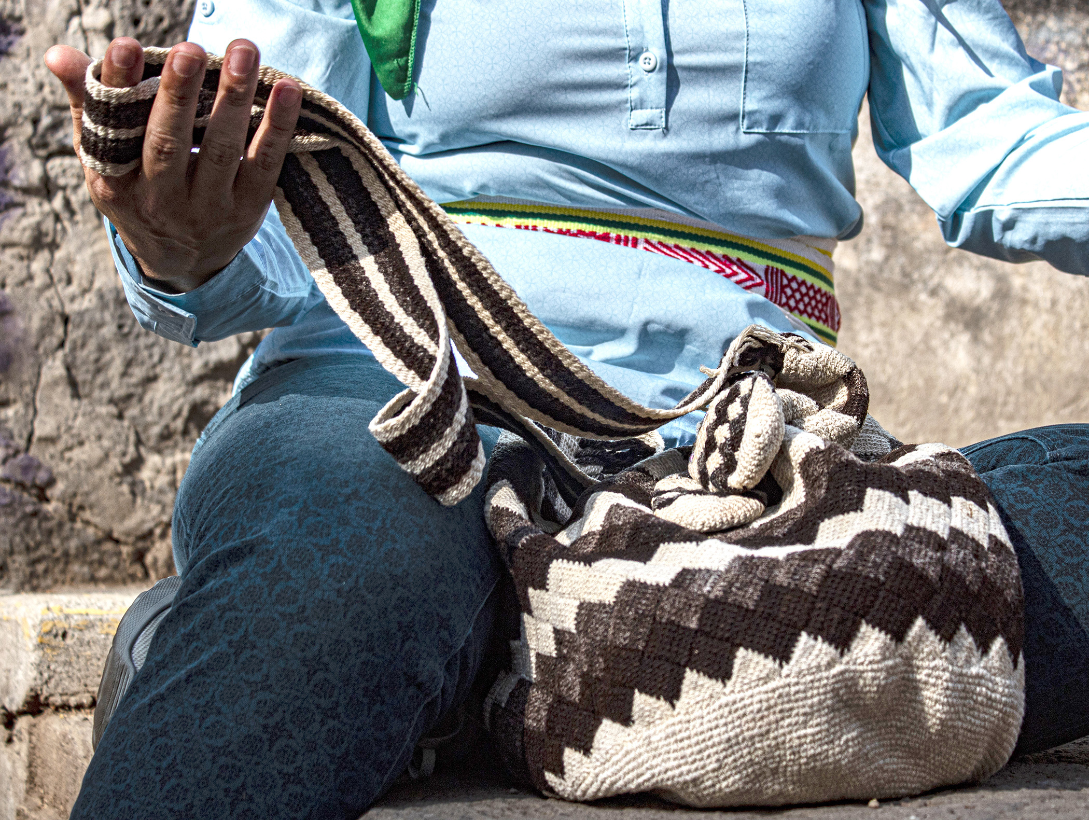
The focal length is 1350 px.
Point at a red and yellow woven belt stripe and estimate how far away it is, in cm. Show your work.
Pixel: (694, 245)
Edge pixels: (442, 206), (834, 291)
Apparent span = sqrt((834 - 442)**2 + (291 - 206)**2) = 401 px
Physical span ~ 33.5 cm
Distance = focal length * physical span / apparent span = 1350 * 33.5 / 401 = 112.8 cm
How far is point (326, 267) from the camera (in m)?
0.915
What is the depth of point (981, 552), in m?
0.827
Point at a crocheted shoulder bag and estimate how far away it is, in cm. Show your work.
Pixel: (655, 545)
Edge pixels: (93, 69), (988, 774)
Apparent span = sqrt((988 - 93)**2 + (774 - 69)**2) = 1139 px
Physical span ~ 70.7 cm
Distance = focal length * physical span / apparent span = 1350 * 70.7 / 1139 = 83.8 cm
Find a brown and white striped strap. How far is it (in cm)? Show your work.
Pixel: (402, 288)
Edge pixels: (97, 61), (589, 479)
Apparent span = sqrt((589 - 97)**2 + (479 - 61)**2) = 646 px
Physical span ~ 43.5 cm
Distance = focal length * physical span / apparent span = 1350 * 43.5 / 646 = 90.9 cm
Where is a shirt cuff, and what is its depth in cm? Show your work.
Pixel: (182, 305)
Edge pixels: (124, 290), (258, 288)
Apparent span = sqrt((258 - 124)**2 + (290 - 288)**2) = 134 px
Physical span ~ 9.6 cm
Distance = focal length * physical span / apparent span = 1350 * 9.6 / 134 = 96.7 cm
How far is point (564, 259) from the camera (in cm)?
107.6
